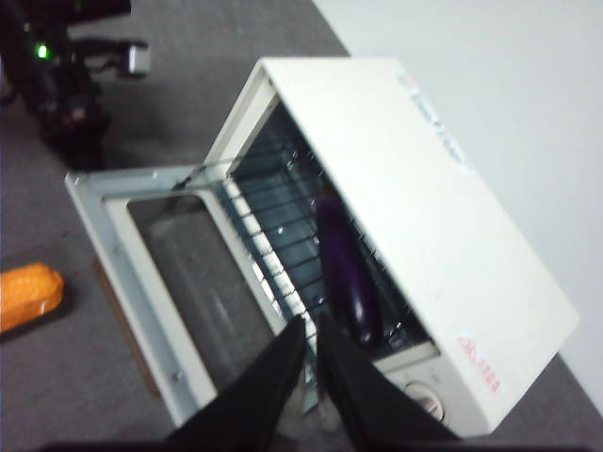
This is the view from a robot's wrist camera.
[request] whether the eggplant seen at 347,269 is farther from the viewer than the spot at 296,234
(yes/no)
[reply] no
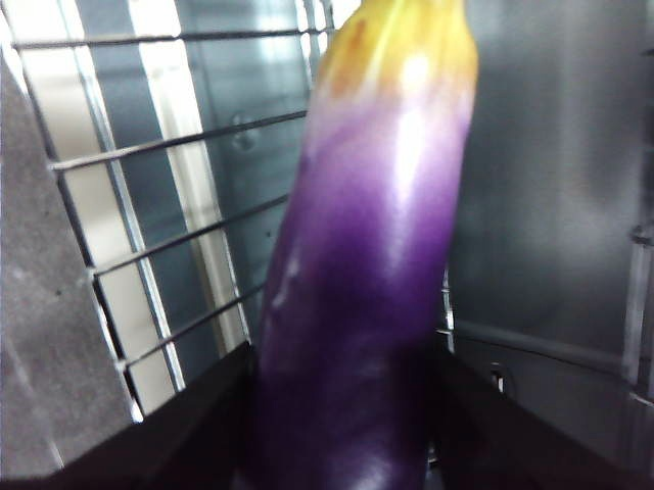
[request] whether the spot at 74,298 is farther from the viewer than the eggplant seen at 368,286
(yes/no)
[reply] yes
